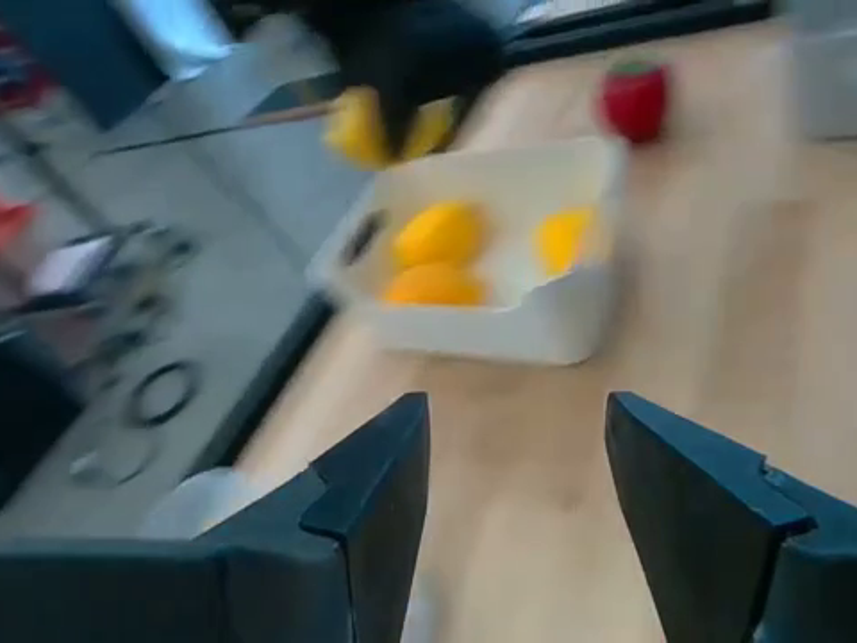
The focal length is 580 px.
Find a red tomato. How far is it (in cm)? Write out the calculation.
Pixel: (632, 97)
Edges: (634, 63), (634, 141)
Apparent span = 141 - 63 = 78 px
Real span ≈ 6.2 cm
Depth = focal length · real span / apparent span = 580 · 6.2 / 78 = 46.1 cm
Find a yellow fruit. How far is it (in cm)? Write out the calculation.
Pixel: (434, 284)
Edges: (390, 283), (481, 283)
Apparent span = 481 - 390 = 91 px
Real span ≈ 6.3 cm
Depth = focal length · real span / apparent span = 580 · 6.3 / 91 = 40.2 cm
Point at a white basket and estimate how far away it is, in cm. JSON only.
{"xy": [541, 320], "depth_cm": 33.3}
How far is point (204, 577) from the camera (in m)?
0.035
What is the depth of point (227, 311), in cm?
221.9
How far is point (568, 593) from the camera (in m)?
0.277
